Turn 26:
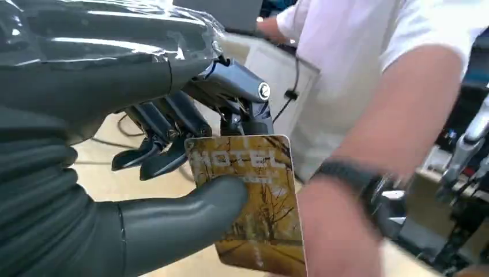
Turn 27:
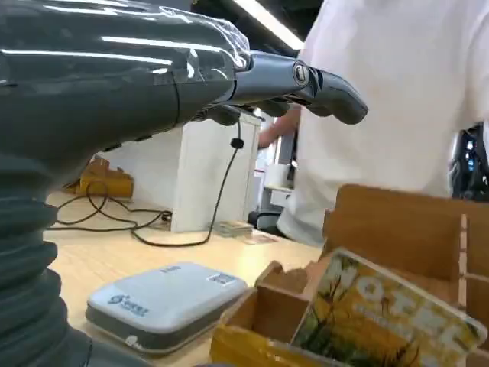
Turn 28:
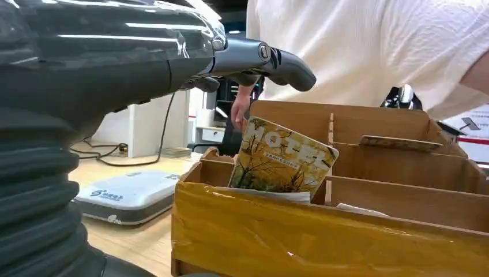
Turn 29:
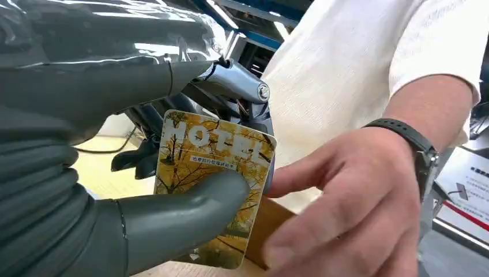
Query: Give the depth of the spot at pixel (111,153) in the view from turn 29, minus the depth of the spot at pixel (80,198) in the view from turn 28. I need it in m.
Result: 0.21
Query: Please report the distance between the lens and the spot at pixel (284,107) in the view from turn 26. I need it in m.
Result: 0.49
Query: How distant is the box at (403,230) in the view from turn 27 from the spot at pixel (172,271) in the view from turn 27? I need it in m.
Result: 0.21
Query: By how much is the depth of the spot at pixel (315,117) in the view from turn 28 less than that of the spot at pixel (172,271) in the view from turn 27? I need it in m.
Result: 0.05
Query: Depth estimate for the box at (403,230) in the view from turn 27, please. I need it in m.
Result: 0.24
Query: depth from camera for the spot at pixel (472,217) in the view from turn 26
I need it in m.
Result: 1.74
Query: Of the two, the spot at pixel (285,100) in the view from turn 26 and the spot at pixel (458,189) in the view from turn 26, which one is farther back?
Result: spot at pixel (458,189) in the view from turn 26
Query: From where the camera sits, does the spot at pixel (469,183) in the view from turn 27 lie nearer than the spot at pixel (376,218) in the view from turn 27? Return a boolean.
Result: False
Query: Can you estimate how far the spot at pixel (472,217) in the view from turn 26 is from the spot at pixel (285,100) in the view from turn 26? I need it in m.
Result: 2.07
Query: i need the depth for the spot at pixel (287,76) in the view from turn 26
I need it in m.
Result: 0.47
